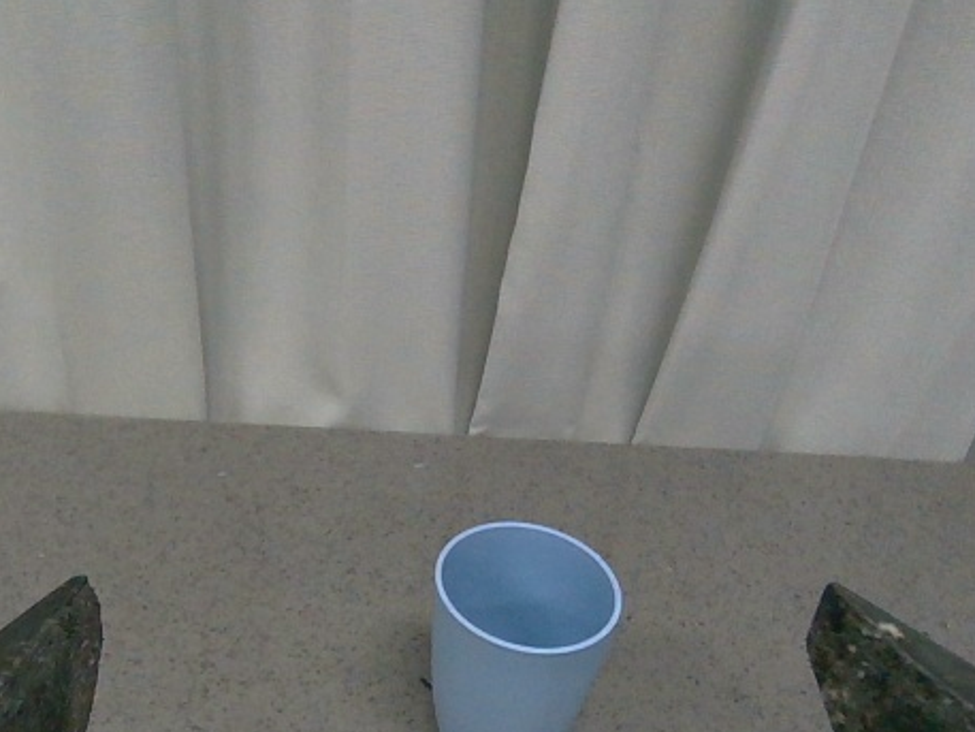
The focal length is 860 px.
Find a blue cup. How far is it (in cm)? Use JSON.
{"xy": [525, 651], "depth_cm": 32.4}
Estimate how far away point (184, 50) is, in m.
0.503
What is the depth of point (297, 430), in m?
0.633
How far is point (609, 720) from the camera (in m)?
0.430
